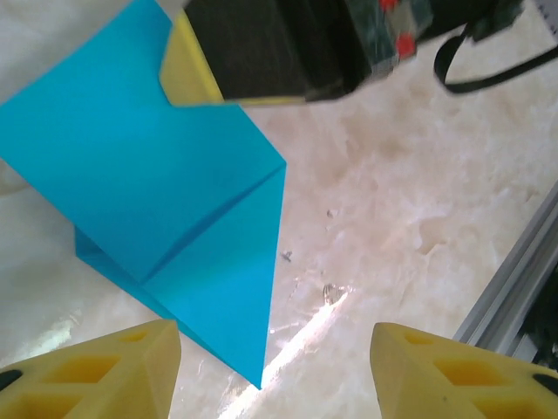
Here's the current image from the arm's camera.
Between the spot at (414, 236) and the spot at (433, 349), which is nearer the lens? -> The spot at (433, 349)
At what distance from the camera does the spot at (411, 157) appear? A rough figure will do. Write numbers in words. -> Two hundred ninety-five millimetres
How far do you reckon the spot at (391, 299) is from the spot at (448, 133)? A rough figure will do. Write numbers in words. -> One hundred seventy millimetres
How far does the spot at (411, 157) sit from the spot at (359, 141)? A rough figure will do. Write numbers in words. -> Fifty-four millimetres
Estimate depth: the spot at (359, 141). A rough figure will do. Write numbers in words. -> Two hundred seventy-four millimetres
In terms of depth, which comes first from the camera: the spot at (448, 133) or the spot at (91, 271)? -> The spot at (91, 271)
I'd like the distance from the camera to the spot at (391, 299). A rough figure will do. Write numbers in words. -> Two hundred sixty-one millimetres
